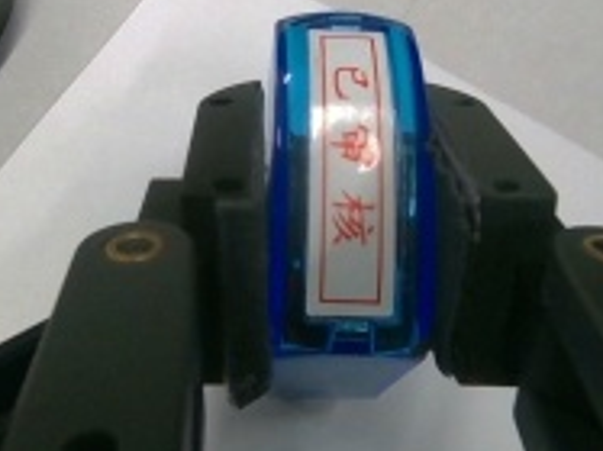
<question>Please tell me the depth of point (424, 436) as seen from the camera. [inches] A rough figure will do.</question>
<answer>Around 5 in</answer>
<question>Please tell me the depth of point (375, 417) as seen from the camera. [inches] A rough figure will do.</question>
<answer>Around 5 in</answer>
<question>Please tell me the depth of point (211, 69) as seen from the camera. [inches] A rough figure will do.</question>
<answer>Around 6 in</answer>
